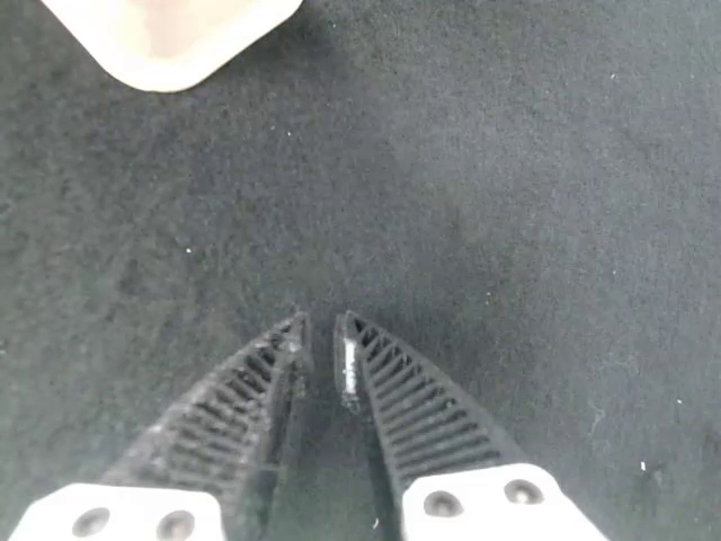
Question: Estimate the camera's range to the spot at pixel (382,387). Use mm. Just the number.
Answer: 107

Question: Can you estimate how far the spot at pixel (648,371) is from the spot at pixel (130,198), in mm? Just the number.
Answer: 191

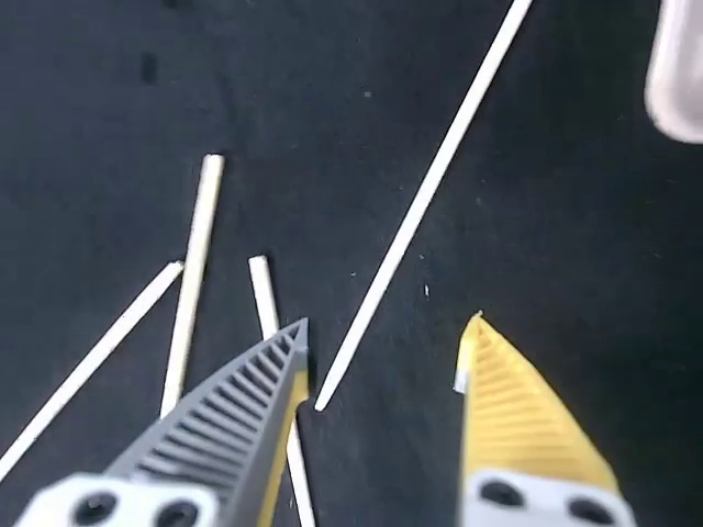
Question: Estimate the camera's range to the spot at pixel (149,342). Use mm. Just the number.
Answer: 223

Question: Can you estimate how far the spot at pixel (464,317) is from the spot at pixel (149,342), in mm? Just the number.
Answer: 137

